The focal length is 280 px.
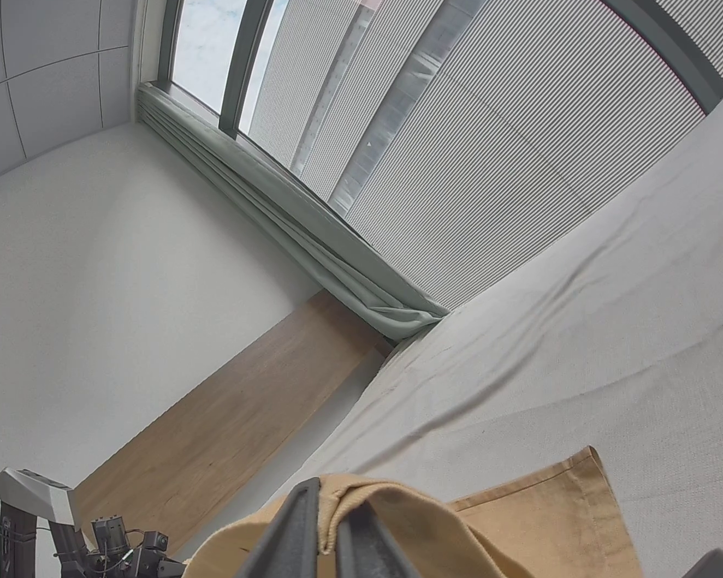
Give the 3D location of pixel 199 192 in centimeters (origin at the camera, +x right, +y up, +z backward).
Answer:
(-92.9, 59.6, -148.7)

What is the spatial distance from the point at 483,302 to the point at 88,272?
1.645 m

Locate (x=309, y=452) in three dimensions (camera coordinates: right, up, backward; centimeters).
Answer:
(-18.9, -62.6, -96.0)

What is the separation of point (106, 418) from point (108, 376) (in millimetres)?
166

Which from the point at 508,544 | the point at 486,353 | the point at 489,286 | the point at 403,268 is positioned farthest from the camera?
the point at 403,268

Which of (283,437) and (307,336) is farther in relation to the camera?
(307,336)

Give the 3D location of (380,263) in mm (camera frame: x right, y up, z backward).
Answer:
(85, 112, -1244)

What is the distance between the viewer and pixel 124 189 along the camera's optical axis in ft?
4.164

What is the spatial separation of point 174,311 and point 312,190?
862 mm

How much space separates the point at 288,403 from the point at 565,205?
1223mm

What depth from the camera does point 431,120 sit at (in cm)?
96.2

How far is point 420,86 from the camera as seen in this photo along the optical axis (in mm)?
930

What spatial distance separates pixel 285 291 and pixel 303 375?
44.6 cm

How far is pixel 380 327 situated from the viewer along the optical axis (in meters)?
1.302

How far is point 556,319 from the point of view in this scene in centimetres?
47.1

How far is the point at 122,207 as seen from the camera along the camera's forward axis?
3.954 feet

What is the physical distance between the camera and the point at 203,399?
89.1 centimetres

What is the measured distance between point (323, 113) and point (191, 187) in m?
0.903

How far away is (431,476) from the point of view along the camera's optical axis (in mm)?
368

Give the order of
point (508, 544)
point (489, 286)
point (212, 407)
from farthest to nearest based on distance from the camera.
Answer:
point (489, 286)
point (212, 407)
point (508, 544)

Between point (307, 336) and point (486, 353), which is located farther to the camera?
point (307, 336)

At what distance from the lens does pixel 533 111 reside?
2.541ft

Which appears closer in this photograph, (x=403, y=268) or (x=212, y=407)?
(x=212, y=407)
